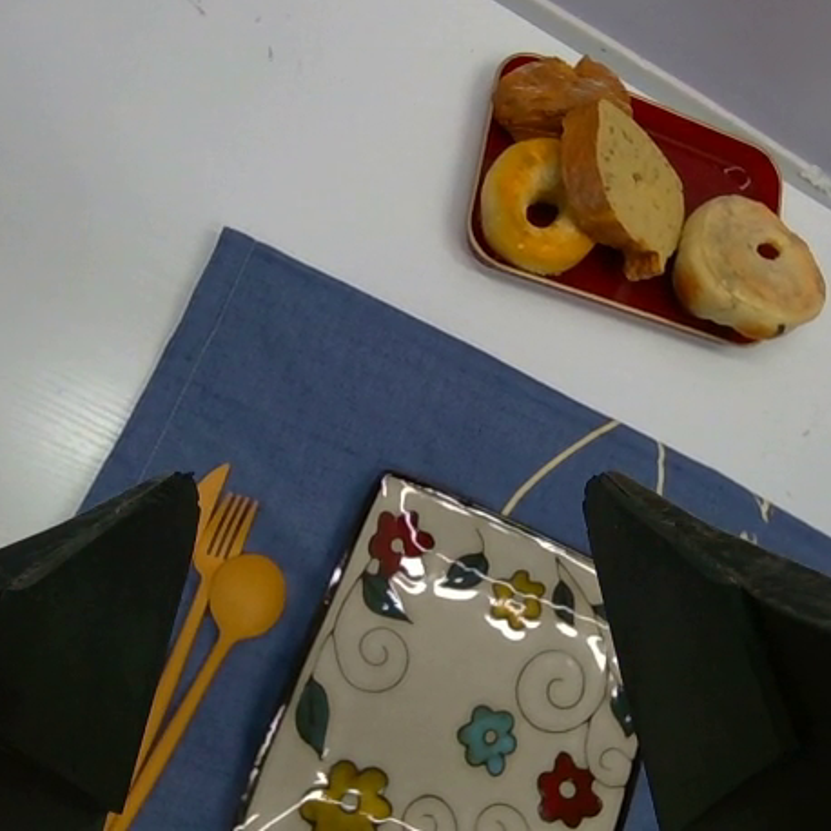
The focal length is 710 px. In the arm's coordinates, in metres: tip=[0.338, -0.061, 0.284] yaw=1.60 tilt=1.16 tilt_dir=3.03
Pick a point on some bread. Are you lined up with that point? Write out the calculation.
Bread: at (625, 191)
Spot straight below the gripper: (270, 548)
Error right in the picture: about 0.204 m
Error up in the picture: about 0.219 m
Picture right, in the arm's axes = (cos(yaw), sin(yaw)) = (cos(1.60), sin(1.60)) = (-0.029, 1.000)
Picture up, in the arm's axes = (-sin(yaw), cos(yaw)) = (-1.000, -0.029)
Move = error right * picture right + error up * picture up = 0.204 * (-0.029, 1.000) + 0.219 * (-1.000, -0.029) = (-0.225, 0.198) m
Target = tip + move = (0.338, -0.061) + (-0.225, 0.198) = (0.113, 0.137) m
Distance to move = sqrt((-0.225)^2 + 0.198^2) = 0.300 m
Lined up (within 0.02 m)? 0.300 >= 0.02, so no
